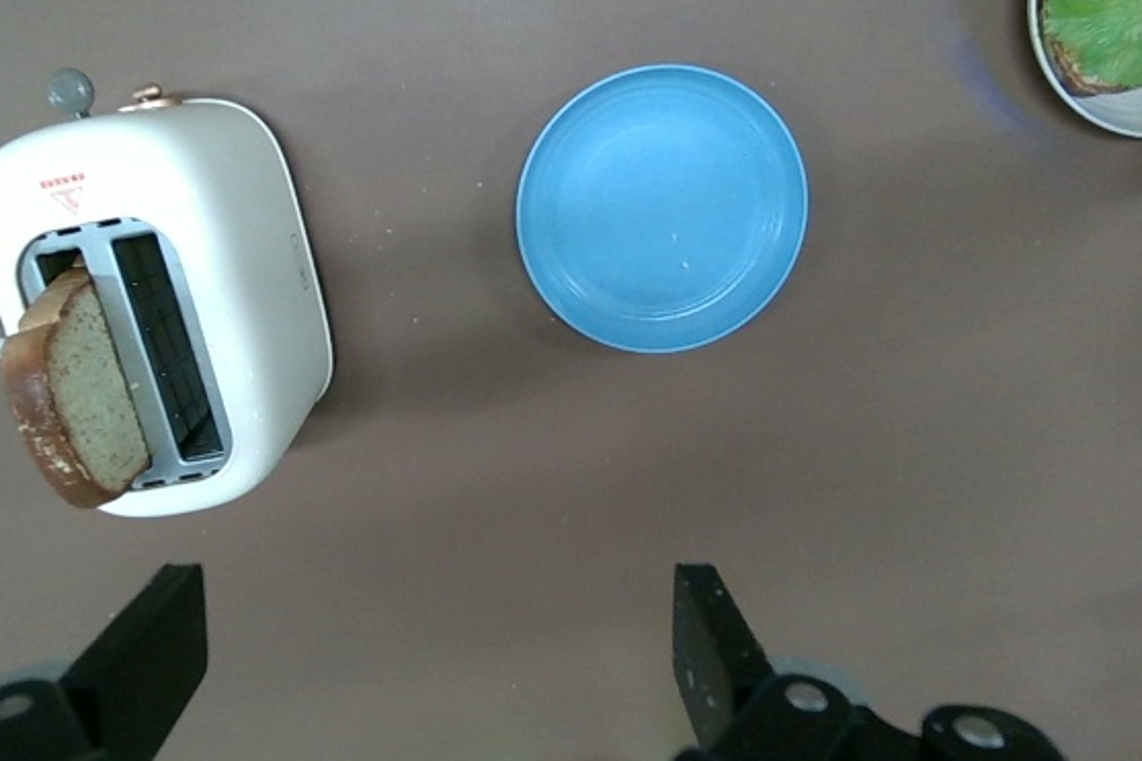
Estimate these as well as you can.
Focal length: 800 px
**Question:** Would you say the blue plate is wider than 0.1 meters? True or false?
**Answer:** True

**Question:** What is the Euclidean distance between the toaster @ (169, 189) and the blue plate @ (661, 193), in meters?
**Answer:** Around 0.319 meters.

